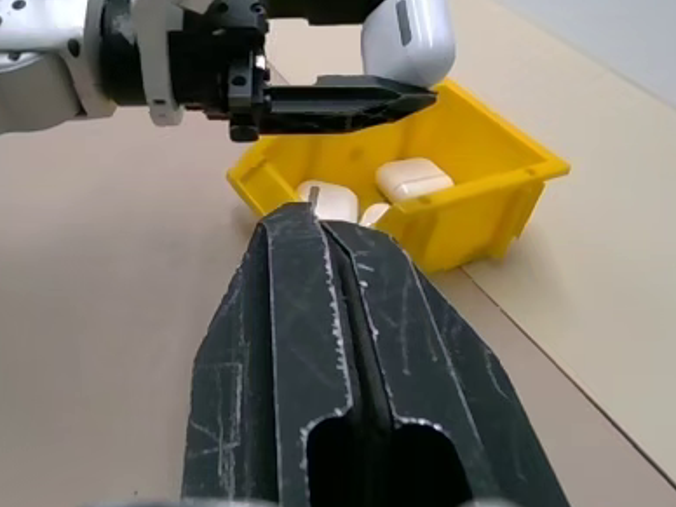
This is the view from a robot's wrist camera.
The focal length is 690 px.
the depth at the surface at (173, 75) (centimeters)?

26.4

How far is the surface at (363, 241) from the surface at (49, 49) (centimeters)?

22.2

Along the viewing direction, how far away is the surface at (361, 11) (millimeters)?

297

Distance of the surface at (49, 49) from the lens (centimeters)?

25.2

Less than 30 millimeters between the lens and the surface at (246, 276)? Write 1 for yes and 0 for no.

0

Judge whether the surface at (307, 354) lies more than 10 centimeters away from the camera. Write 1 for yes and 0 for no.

0

